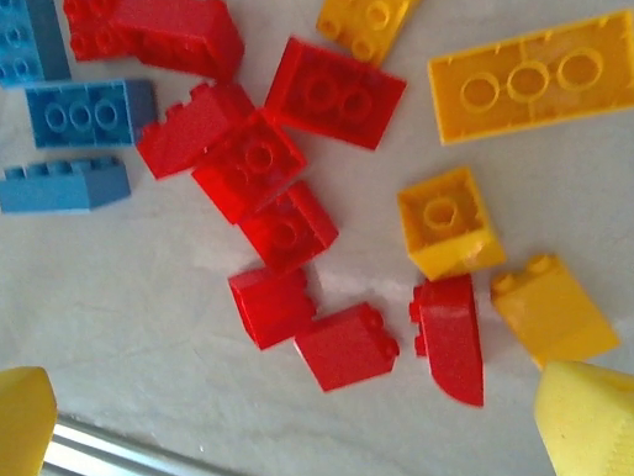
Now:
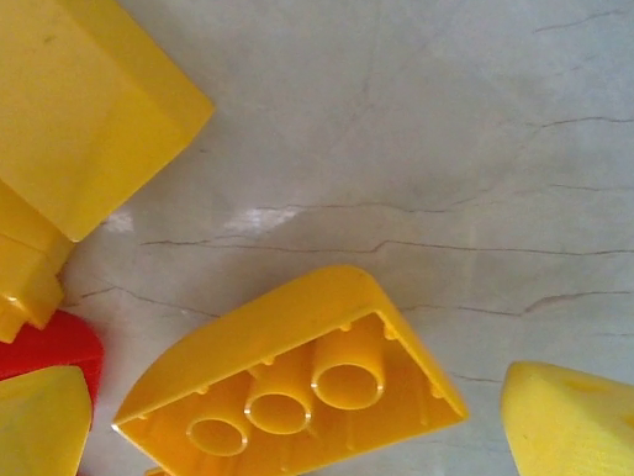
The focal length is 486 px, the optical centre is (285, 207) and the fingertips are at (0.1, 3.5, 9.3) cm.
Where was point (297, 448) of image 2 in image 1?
[521, 114]
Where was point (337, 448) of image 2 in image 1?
[544, 117]
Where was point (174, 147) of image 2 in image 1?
out of view
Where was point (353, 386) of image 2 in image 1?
[580, 72]
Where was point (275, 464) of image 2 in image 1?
[504, 121]
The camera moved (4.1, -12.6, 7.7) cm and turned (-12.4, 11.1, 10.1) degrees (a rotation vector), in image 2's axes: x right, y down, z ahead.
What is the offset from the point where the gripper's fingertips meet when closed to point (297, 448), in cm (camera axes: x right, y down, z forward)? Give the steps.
Same point in image 1: (521, 114)
Lens distortion: small
Without the rotation = (521, 114) rotated by (12.4, -11.1, -10.1) degrees = (398, -24)
Parallax in y = -24 − 448 = -472 px
Pixels from centre = -24 − 207 = -231 px
Depth = (focal length × move down − pixels from centre × move ahead) / parallax = (486 × (-12.6) − (-231) × 7.7) / (-472) = (-6123.6 − (-1778.7)) / (-472) = -4344.9 / (-472) = 9.2 cm
Right of the camera = (x − centre x) × depth / focal length = (297 − 285) × 9.2 / 486 = 0.2 cm
Down from the camera = (y − centre y) × depth / focal length = (448 − 207) × 9.2 / 486 = 4.6 cm
From the fingertips = (right, down, depth) − fingertips = (0.2, 4.6, 9.2) − (0.1, 3.5, 9.3) = (0.1, 1.1, -0.1) cm
Between the fingers? yes
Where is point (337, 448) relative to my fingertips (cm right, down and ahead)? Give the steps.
Same point in image 1: (544, 117)
Lens distortion: small
Without the rotation = (544, 117) rotated by (12.4, -11.1, -10.1) degrees = (419, -23)
Parallax in y = -23 − 448 = -471 px
Pixels from centre = -23 − 207 = -230 px
Depth = (focal length × move down − pixels from centre × move ahead) / parallax = (486 × (-12.6) − (-230) × 7.7) / (-471) = (-6123.6 − (-1771)) / (-471) = -4352.6 / (-471) = 9.2 cm
Right of the camera = (x − centre x) × depth / focal length = (337 − 285) × 9.2 / 486 = 1.0 cm
Down from the camera = (y − centre y) × depth / focal length = (448 − 207) × 9.2 / 486 = 4.6 cm
From the fingertips = (right, down, depth) − fingertips = (1.0, 4.6, 9.2) − (0.1, 3.5, 9.3) = (0.9, 1.1, -0.1) cm
Between the fingers? yes
